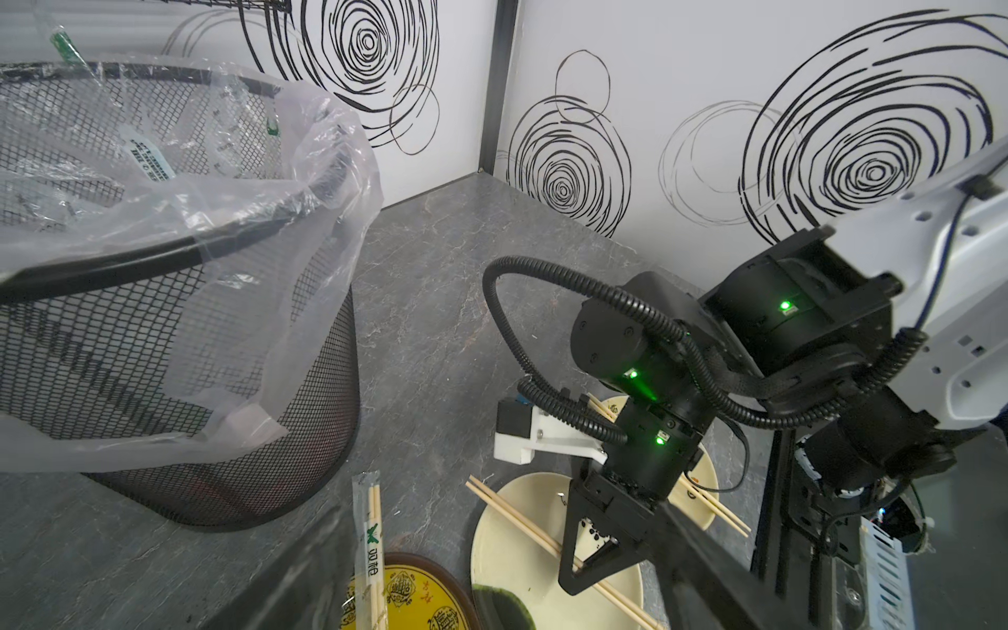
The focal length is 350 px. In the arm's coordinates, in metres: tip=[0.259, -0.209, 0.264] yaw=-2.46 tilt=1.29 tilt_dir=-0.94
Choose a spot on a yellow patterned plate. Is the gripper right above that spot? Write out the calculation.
Yellow patterned plate: at (425, 596)
Spot straight below the gripper: below the picture
Error right in the picture ≈ -0.019 m
Error up in the picture ≈ 0.029 m
Picture right, in the arm's axes = (cos(yaw), sin(yaw)) = (cos(-2.46), sin(-2.46)) = (-0.777, -0.630)
Picture up, in the arm's axes = (-sin(yaw), cos(yaw)) = (0.630, -0.777)
Move = error right × picture right + error up × picture up = -0.019 × (-0.777, -0.630) + 0.029 × (0.630, -0.777) = (0.033, -0.011) m
Goal = tip + move = (0.259, -0.209) + (0.033, -0.011) = (0.292, -0.220) m
Length of the move = √(0.033² + (-0.011)²) = 0.035 m
Lined up (within 0.02 m)? 0.035 ≥ 0.02, so no
